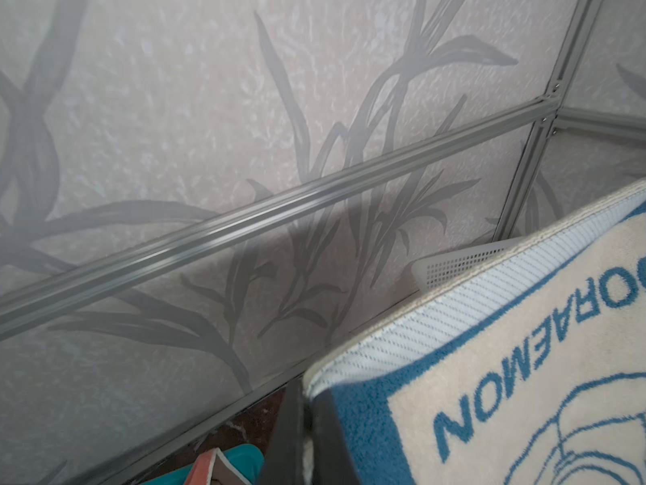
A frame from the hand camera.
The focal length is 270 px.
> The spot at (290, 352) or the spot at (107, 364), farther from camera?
spot at (290, 352)
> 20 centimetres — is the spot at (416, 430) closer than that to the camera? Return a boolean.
True
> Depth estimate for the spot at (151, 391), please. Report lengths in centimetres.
45.3
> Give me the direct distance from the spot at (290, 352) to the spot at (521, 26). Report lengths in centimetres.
73.5
